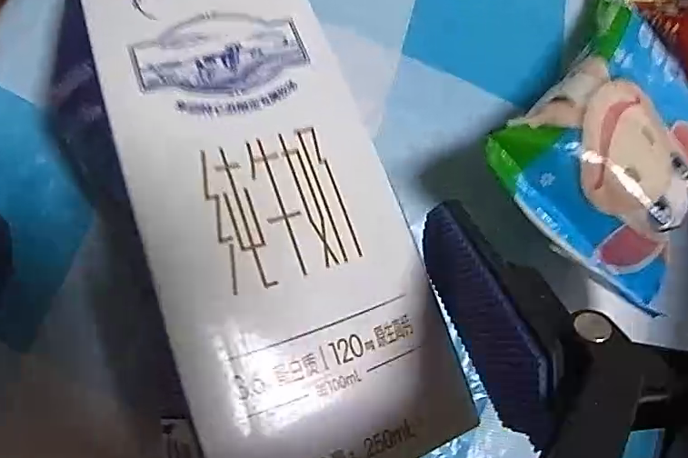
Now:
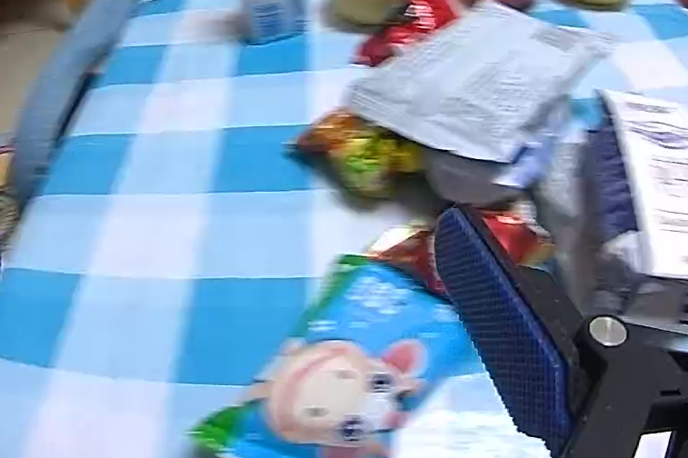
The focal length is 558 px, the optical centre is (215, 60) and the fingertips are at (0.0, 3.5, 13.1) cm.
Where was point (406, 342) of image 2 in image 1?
[686, 125]
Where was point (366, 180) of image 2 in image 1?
out of view
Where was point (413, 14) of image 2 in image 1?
out of view
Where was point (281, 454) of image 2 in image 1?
[562, 215]
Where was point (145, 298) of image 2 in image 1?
out of view
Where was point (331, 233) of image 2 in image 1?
out of view
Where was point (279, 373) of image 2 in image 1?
[592, 99]
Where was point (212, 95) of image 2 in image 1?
out of view
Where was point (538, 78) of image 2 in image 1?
out of view
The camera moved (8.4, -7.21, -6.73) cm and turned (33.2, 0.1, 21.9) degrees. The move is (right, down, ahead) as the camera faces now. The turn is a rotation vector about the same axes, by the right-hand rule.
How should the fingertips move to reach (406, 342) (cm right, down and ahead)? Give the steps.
In image 1: (686, 125)
Lens distortion: too large to triangulate
Estimated depth ≈ 17.6 cm
Right of the camera ≈ 7.0 cm
Down from the camera ≈ 10.3 cm
Offset = (right, down, depth) - fingertips = (7.0, 10.3, 17.6) - (0.0, 3.5, 13.1) = (7.0, 6.8, 4.5) cm
Between the fingers? no
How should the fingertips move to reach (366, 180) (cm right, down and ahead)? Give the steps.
In image 1: out of view, so can't triangulate
Estimated depth ≈ 25.9 cm
Right of the camera ≈ 7.3 cm
Down from the camera ≈ 5.8 cm
Offset = (right, down, depth) - fingertips = (7.3, 5.8, 25.9) - (0.0, 3.5, 13.1) = (7.3, 2.3, 12.8) cm
Between the fingers? no
